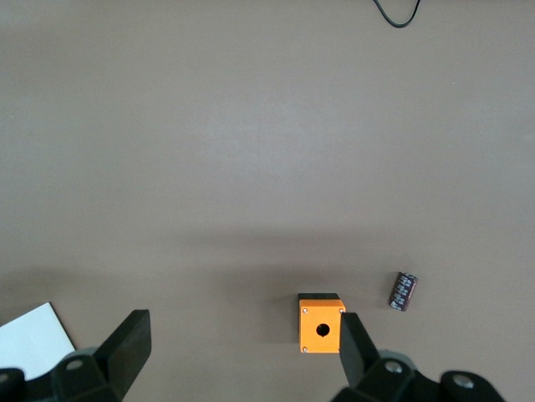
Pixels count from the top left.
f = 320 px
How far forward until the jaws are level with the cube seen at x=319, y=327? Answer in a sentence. Projected onto the approach axis, the distance from the fingertips to the cube seen at x=319, y=327 comes to 34.5 centimetres.
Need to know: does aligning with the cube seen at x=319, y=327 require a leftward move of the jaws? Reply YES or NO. NO
